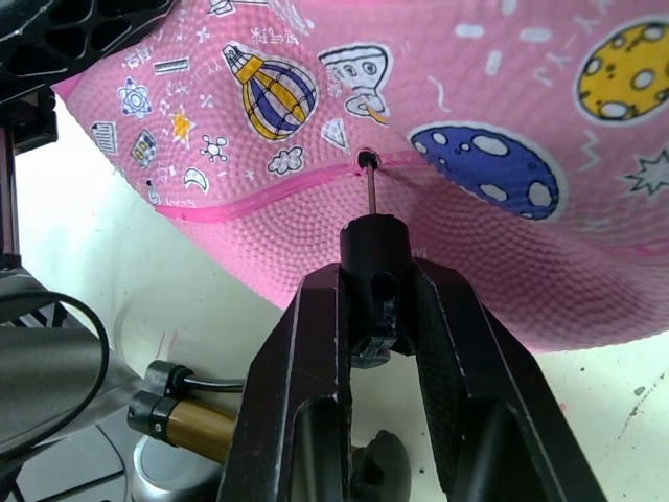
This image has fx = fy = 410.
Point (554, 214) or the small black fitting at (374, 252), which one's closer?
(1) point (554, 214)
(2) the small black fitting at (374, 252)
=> 1
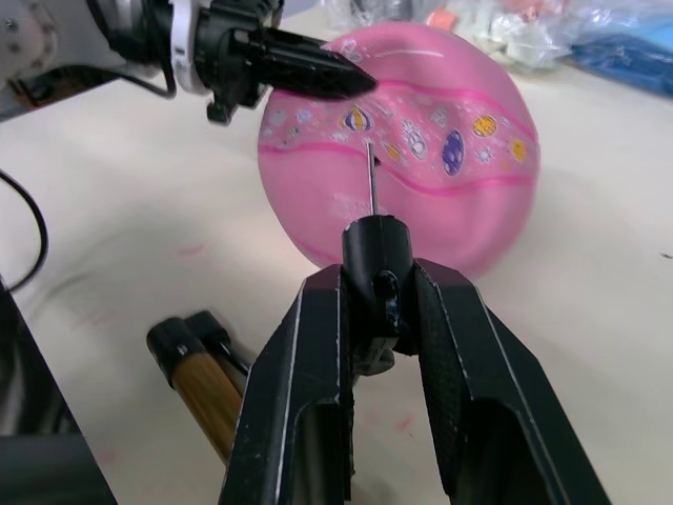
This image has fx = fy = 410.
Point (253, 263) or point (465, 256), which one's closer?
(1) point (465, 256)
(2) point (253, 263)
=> 1
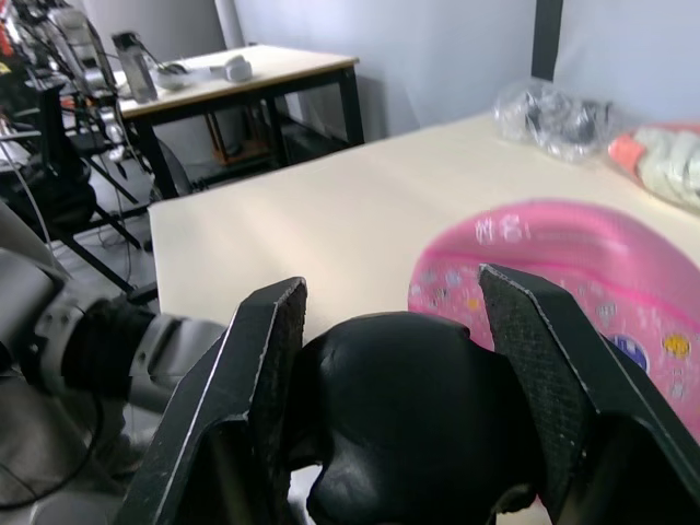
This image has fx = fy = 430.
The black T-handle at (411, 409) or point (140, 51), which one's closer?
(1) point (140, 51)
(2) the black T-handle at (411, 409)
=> 2
